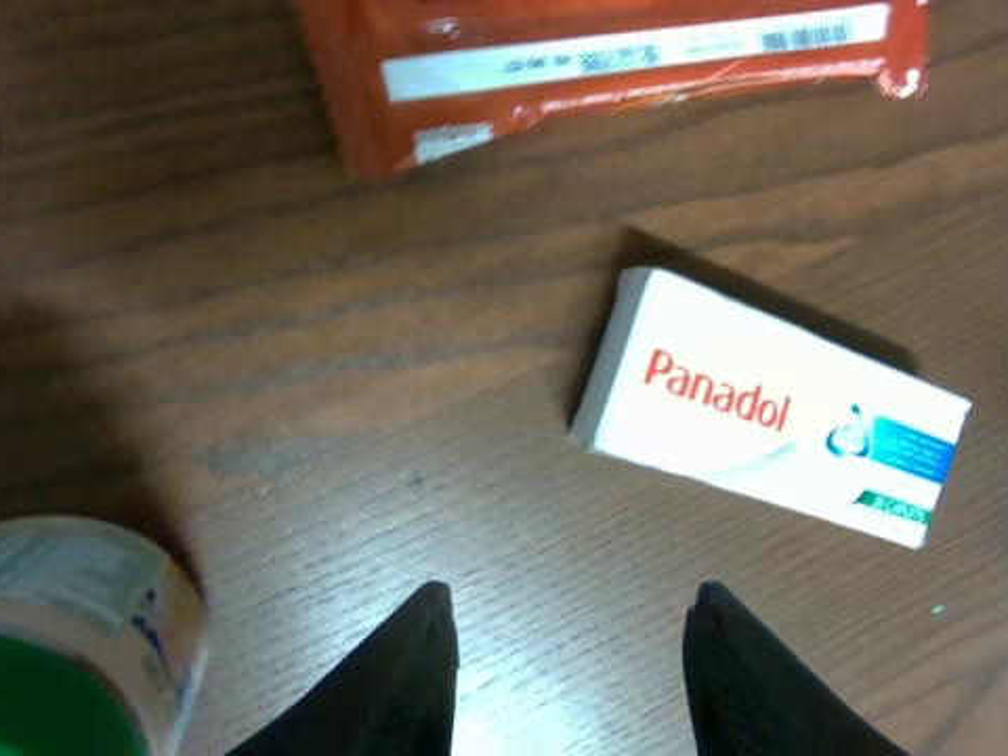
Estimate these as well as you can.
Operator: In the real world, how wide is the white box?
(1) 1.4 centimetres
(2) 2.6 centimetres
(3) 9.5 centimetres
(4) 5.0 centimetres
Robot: (4)
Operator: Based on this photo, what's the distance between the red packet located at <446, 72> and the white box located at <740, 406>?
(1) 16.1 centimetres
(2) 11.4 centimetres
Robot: (2)
